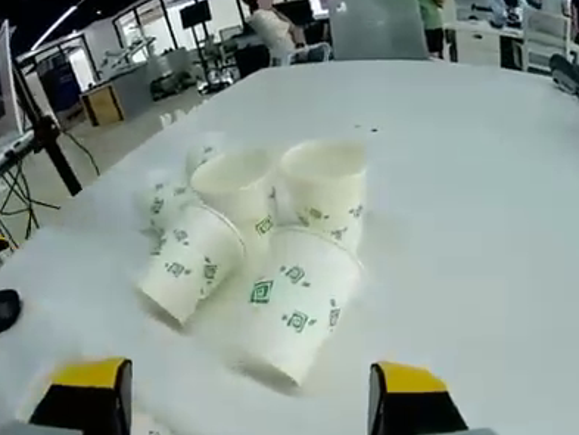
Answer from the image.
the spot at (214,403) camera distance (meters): 0.18
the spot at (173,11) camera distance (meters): 4.32
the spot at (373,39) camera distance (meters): 1.24
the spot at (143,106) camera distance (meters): 4.29
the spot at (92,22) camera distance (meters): 4.04
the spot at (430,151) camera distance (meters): 0.39
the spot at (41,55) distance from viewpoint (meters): 3.81
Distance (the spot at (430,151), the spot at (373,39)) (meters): 1.15
